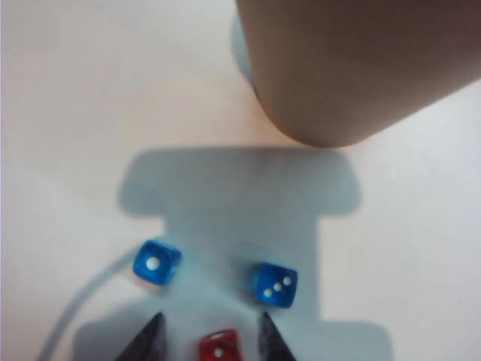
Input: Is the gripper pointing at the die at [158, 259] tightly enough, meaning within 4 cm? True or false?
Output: True
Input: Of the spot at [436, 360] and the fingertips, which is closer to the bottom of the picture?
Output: The spot at [436, 360]
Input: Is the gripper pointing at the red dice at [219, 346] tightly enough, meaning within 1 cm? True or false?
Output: False
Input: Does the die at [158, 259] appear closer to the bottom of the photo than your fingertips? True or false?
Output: False
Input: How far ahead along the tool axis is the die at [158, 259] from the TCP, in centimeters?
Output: 1.6 cm
